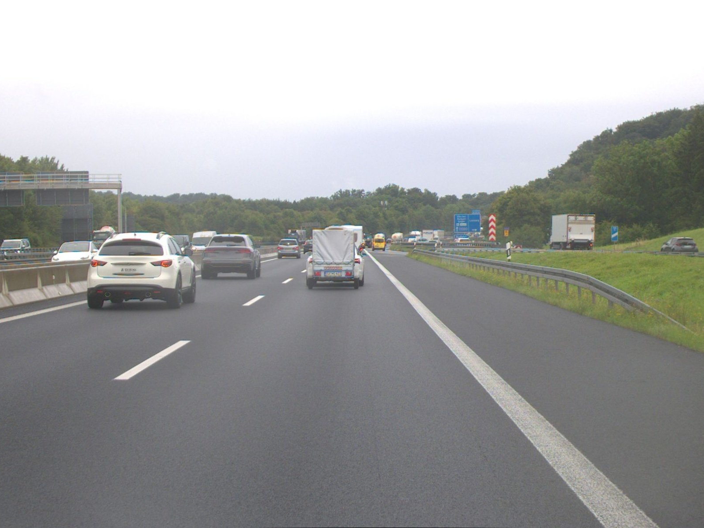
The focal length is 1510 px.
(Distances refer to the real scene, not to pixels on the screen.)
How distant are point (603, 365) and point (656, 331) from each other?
23.0 ft

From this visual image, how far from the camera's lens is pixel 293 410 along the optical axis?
13.4m

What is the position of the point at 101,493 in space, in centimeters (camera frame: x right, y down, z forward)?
(-149, 136, 901)

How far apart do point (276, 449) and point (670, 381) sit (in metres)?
6.71

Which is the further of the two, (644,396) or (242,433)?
(644,396)

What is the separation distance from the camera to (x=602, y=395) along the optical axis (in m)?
14.5

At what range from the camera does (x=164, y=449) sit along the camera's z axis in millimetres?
10837

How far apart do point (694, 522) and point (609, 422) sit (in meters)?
4.57

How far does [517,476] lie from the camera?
954cm

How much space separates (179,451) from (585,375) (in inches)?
280

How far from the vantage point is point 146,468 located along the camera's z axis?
32.6 ft

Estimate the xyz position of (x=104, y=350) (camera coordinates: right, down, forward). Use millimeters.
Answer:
(-3275, 1145, 20012)

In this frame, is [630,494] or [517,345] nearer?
[630,494]

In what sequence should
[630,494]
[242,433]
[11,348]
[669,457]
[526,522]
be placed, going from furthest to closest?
[11,348] → [242,433] → [669,457] → [630,494] → [526,522]

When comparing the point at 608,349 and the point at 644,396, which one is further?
the point at 608,349

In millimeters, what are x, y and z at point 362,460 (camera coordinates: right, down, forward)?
(69, 1328, 10246)

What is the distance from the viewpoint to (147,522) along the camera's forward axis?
26.5 feet

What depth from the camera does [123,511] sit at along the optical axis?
27.6 ft

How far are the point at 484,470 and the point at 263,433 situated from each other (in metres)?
2.53

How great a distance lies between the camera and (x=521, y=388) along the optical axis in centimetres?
1518

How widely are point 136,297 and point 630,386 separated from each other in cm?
1769

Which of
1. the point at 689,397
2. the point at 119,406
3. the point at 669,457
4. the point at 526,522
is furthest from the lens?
the point at 689,397

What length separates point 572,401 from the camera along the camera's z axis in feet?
46.8
